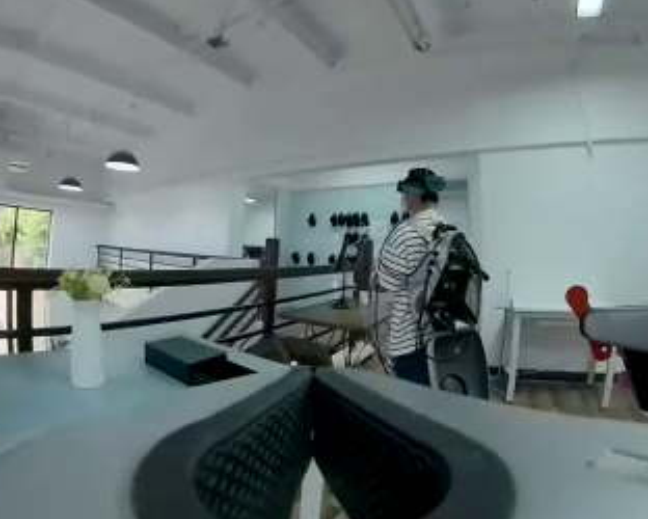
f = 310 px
Tell me whether point (543,127) is closer to the camera than point (71,200). -> yes
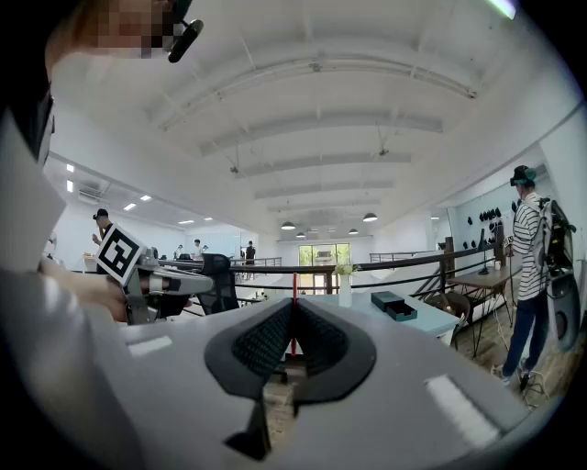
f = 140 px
Tell me whether point (259,136) is closer to the camera than point (304,145). -> yes
